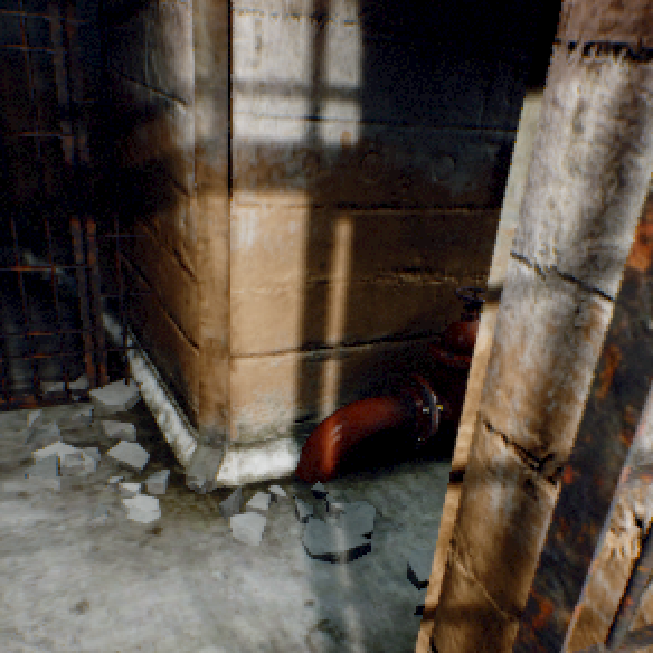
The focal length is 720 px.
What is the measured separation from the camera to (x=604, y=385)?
73 centimetres

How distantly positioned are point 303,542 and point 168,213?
5.33 feet

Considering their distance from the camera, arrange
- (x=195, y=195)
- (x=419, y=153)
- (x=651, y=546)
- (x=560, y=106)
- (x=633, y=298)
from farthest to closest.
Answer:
1. (x=419, y=153)
2. (x=195, y=195)
3. (x=560, y=106)
4. (x=651, y=546)
5. (x=633, y=298)

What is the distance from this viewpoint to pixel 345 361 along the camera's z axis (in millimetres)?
3525

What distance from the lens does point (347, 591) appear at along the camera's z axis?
272 centimetres

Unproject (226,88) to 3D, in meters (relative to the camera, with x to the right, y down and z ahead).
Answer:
(-0.36, -0.84, 2.88)

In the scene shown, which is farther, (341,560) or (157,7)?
(157,7)

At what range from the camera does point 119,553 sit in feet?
9.35

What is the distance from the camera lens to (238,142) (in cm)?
297

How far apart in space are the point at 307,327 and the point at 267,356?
0.23 metres

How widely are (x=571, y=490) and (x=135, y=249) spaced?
148 inches

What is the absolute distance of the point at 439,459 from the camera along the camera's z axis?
12.3 ft

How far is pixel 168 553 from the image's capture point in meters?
2.87

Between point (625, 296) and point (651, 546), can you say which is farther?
point (651, 546)

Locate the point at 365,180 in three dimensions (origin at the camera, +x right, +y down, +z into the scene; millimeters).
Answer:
(177, -594, 3245)

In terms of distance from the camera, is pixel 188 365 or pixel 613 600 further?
pixel 188 365

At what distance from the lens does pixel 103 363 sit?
4.05 metres

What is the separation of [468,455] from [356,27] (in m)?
2.06

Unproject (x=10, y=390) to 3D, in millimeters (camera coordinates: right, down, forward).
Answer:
(-1769, 388, 4128)

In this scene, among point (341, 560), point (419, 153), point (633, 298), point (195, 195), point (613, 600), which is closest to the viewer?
point (633, 298)

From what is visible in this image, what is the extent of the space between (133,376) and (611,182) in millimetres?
3614

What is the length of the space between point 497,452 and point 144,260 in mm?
3055

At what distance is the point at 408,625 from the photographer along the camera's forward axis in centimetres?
256
